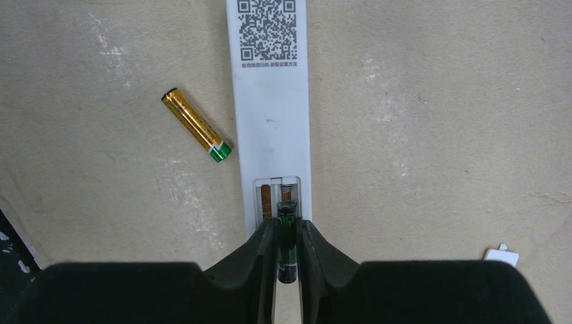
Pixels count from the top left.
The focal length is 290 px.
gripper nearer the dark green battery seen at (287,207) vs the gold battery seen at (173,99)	dark green battery
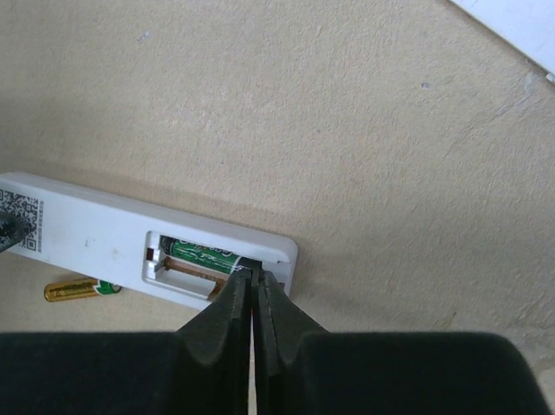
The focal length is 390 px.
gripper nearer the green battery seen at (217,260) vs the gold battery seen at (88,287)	green battery
